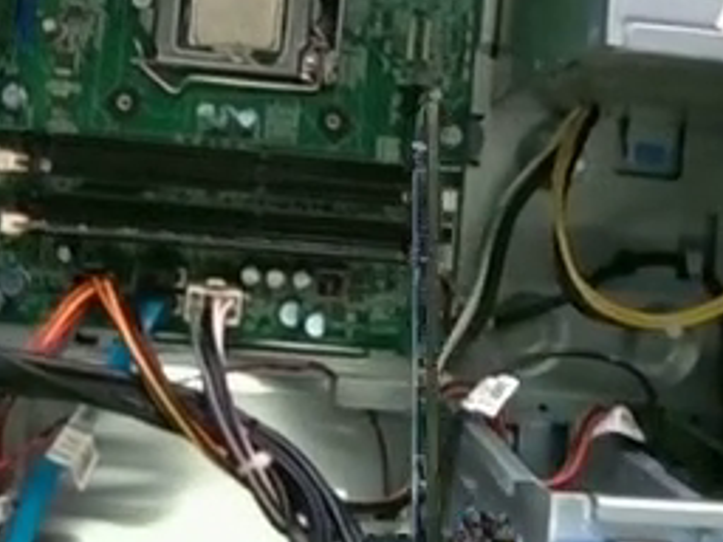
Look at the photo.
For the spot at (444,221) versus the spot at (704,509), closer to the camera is the spot at (704,509).
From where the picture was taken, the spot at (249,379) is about 41.7 cm away.
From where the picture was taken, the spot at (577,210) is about 42.1 cm away.
